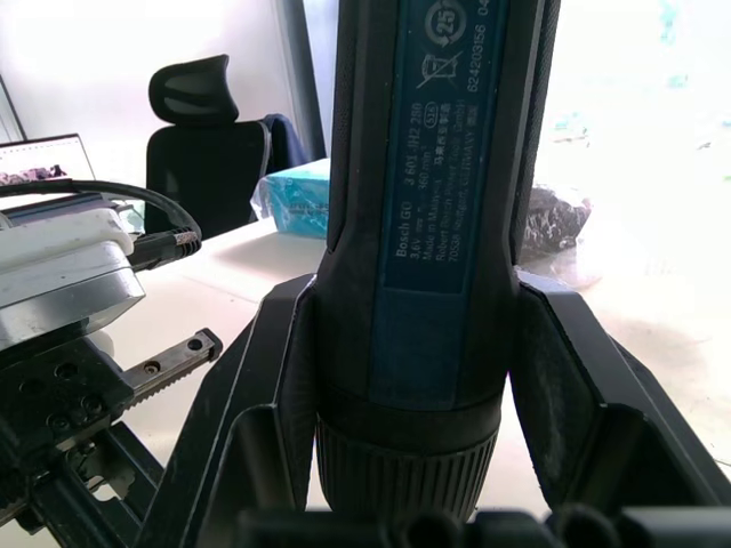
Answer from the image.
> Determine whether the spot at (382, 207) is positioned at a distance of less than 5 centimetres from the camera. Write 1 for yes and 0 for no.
0
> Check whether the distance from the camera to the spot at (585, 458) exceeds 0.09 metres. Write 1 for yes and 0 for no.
0
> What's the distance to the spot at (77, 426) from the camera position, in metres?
0.131 metres
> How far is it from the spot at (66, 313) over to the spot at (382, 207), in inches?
3.7 inches
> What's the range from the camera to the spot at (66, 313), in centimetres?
11.5 centimetres
